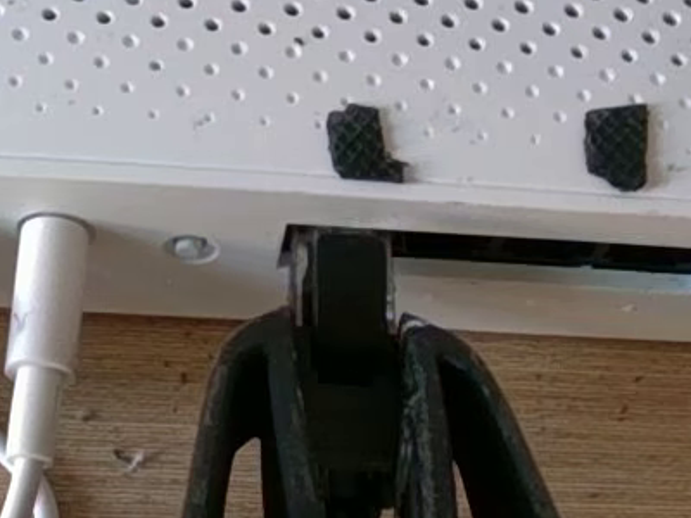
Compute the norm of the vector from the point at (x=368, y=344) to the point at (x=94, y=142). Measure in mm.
38

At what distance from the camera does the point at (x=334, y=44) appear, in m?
0.135

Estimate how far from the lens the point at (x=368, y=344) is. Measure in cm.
11.9

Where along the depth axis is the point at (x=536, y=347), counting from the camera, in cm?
16.2

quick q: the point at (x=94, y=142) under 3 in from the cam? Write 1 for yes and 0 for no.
0

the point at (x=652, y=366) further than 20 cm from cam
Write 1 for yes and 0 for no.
0

